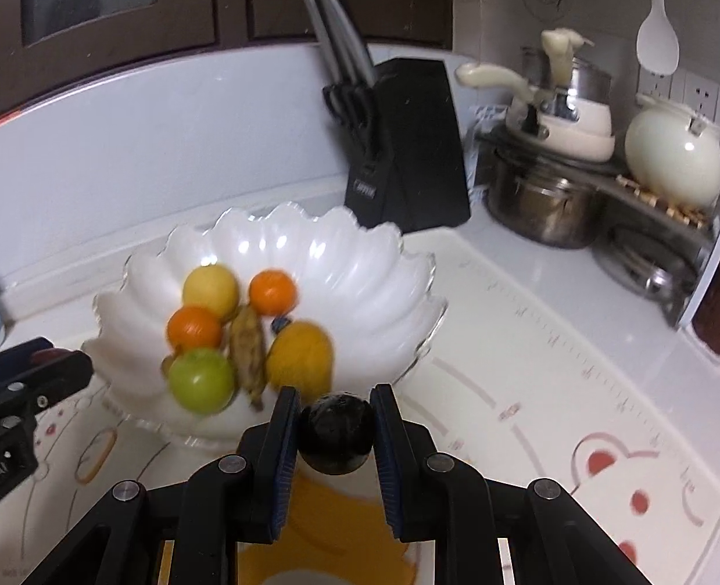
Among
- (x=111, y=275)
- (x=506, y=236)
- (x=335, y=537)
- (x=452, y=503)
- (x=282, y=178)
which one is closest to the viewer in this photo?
(x=452, y=503)

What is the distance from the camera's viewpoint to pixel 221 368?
0.226 m

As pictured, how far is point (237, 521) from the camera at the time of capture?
61mm

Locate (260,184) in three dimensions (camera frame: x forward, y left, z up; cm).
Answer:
(44.0, 12.8, 14.2)

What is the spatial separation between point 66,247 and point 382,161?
403 mm

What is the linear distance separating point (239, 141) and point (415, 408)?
356mm

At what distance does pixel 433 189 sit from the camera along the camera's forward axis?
1.420 ft

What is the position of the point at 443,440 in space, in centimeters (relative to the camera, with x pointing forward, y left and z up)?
(23.7, -6.1, -10.5)

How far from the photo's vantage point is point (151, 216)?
1.254ft

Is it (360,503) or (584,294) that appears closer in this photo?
(360,503)

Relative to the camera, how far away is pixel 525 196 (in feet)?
1.482

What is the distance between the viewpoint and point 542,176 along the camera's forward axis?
425 mm

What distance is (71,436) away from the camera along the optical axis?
0.209m

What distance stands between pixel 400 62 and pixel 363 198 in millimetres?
175

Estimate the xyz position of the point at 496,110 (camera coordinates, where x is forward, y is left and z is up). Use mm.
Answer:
(488, -221, 289)

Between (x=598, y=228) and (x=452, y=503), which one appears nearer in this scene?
(x=452, y=503)

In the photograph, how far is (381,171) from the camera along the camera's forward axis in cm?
39.6

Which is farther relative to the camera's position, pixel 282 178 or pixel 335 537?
pixel 282 178

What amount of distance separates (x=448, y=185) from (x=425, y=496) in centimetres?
42.6

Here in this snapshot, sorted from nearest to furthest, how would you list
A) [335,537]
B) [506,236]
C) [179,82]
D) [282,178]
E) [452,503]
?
[452,503]
[335,537]
[179,82]
[282,178]
[506,236]

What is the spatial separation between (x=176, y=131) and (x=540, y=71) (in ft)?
1.574

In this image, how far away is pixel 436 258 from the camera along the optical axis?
428 millimetres

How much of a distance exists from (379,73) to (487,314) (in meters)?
0.274
